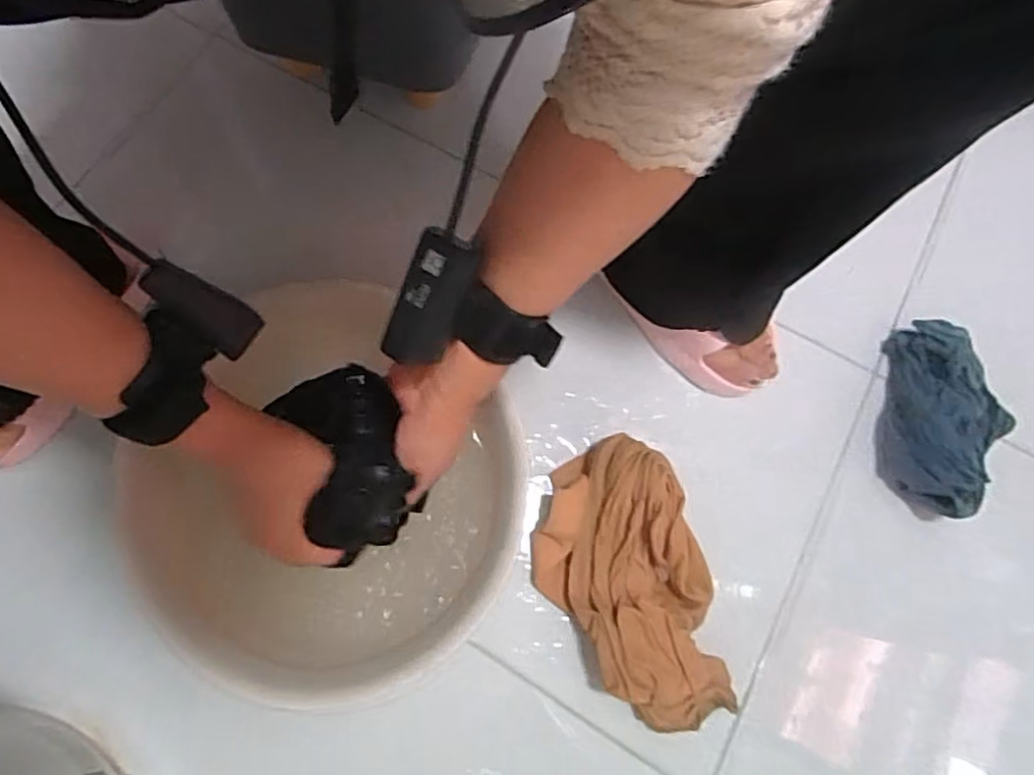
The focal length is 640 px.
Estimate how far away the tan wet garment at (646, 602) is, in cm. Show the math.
Opposite edges: (599, 440), (695, 731)
Real size ~ 24.8 cm
Apparent size = sqrt((695 - 599)**2 + (731 - 440)**2) = 306 px
Depth = focal length * real size / apparent size = 640 * 24.8 / 306 = 51.9 cm
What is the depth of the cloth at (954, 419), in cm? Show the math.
Opposite edges: (946, 321), (946, 518)
Real size ~ 17.5 cm
Apparent size = 518 - 321 = 197 px
Depth = focal length * real size / apparent size = 640 * 17.5 / 197 = 56.9 cm
